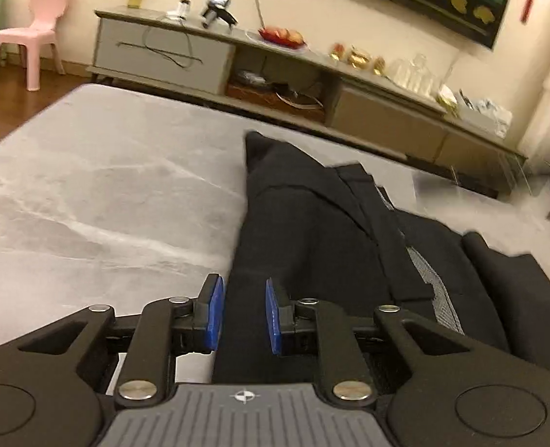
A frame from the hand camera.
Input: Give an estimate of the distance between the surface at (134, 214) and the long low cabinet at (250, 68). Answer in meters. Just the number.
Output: 1.54
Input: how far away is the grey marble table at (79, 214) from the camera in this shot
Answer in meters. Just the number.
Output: 0.26
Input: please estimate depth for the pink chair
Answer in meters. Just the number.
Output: 1.30
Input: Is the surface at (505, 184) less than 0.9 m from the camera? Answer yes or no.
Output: no
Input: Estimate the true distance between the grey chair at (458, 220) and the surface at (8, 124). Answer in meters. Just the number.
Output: can't see any grey chair
